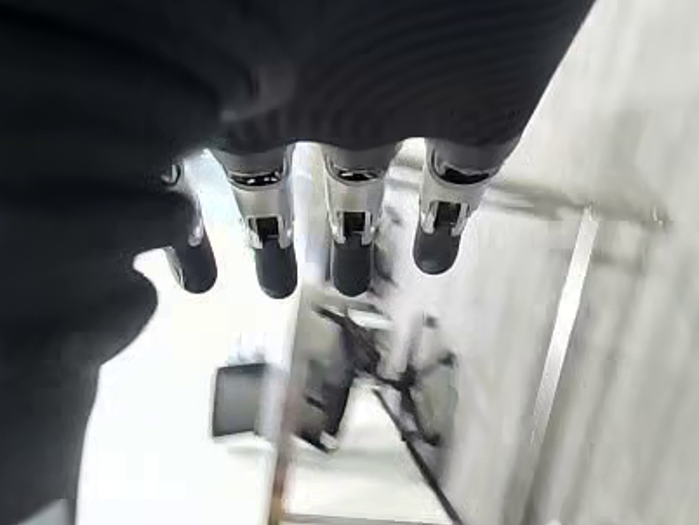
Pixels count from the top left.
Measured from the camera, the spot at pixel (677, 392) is 111 cm away.
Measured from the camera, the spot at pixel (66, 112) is 5 cm away.
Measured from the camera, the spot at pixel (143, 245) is 7 cm away.
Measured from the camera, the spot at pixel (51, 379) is 6 cm away.
